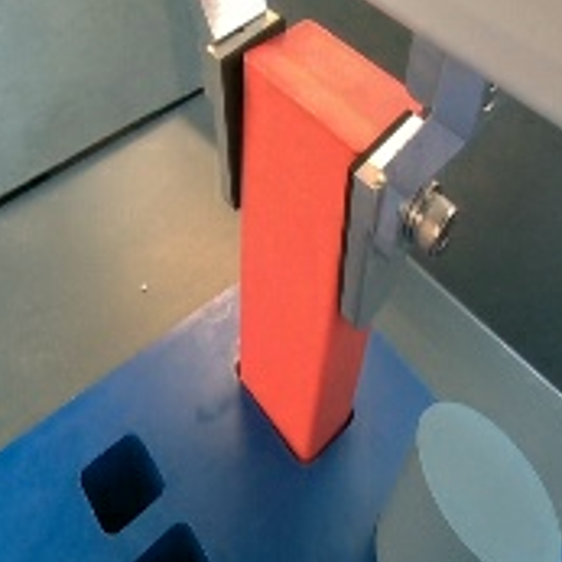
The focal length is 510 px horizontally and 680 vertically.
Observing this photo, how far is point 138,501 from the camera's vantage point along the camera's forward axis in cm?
19.8

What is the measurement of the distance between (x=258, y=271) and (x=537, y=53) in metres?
0.094

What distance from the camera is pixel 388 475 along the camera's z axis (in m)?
0.175

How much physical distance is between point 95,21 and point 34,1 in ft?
0.123

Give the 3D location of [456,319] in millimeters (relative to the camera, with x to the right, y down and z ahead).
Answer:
(103, 17, 295)

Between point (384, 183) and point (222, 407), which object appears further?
point (222, 407)

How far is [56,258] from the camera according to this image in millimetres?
290

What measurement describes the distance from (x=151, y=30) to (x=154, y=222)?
0.120 meters

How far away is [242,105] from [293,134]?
0.019m

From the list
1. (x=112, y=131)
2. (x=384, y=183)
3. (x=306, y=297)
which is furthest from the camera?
(x=112, y=131)

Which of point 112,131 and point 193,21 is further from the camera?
point 193,21

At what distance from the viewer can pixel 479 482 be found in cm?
12.9

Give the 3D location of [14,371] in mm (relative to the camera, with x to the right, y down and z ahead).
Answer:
(-132, 34, 249)

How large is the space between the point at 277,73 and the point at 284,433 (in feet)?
0.318

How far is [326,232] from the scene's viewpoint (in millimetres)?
122

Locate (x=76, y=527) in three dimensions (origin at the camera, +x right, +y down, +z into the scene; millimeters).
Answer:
(-65, 59, 157)

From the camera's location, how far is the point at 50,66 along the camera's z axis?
1.075 ft

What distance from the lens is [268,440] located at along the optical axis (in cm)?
17.9

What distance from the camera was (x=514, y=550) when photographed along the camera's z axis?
0.121 metres

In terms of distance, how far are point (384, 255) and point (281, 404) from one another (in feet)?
0.230

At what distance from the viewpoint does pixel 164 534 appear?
16.0 cm

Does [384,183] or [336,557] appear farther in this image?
[336,557]

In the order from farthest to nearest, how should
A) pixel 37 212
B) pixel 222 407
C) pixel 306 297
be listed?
pixel 37 212 → pixel 222 407 → pixel 306 297
